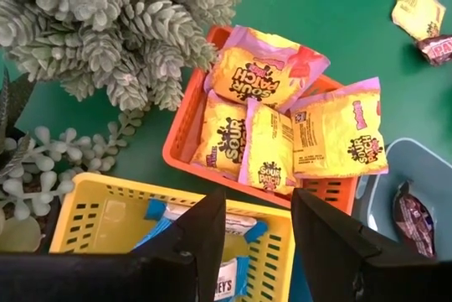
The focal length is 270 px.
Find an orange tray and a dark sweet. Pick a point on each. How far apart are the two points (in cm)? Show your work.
Orange tray: pixel (334, 190), depth: about 23.0 cm
Dark sweet: pixel (444, 49), depth: about 32.9 cm
Difference across the image: about 23.7 cm
Depth difference = 32.9 - 23.0 = 9.9 cm
Distance = sqrt(difference across the image^2 + depth difference^2) = sqrt(23.7^2 + 9.9^2) = 25.7 cm
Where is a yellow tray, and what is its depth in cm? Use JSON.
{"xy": [103, 226], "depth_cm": 20.7}
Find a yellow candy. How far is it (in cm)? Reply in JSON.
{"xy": [267, 163], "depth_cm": 22.5}
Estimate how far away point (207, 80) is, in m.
0.233
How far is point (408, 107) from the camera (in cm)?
33.1
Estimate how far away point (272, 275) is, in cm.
20.3
